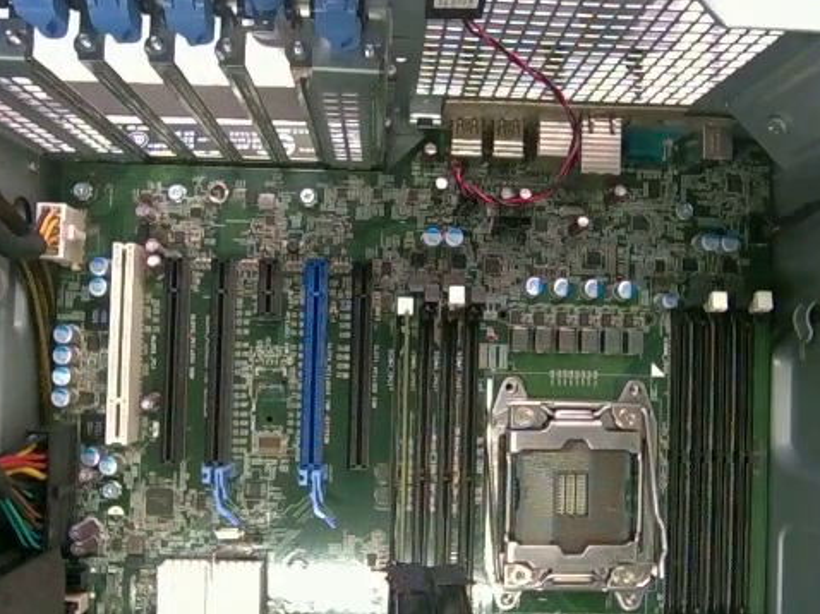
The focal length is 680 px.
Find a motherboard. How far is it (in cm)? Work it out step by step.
Position in the image: (337, 376)
Endpoints: (82, 432), (768, 418)
Span in pixels = sqrt((768 - 82)^2 + (432 - 418)^2) = 686 px
True span ≈ 31.0 cm
Depth = focal length * true span / span in pixels = 680 * 31.0 / 686 = 30.7 cm
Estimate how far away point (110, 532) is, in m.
0.30
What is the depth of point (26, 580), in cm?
24.6
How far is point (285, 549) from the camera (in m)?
0.30
